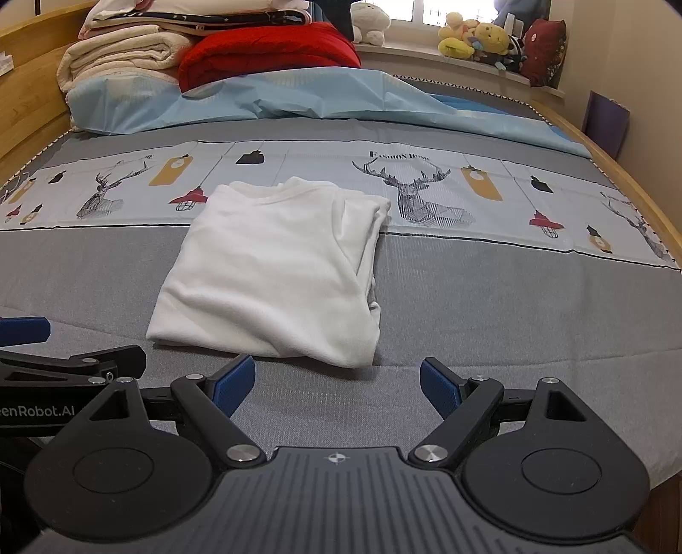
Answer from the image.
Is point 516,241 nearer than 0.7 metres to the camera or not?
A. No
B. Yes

B

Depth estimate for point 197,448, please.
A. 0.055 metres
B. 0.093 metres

A

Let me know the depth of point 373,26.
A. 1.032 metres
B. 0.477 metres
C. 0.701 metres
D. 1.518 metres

A

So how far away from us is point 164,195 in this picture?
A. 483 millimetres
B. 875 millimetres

A

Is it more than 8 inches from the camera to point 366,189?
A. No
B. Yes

B

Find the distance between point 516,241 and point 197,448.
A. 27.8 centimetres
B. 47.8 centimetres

B

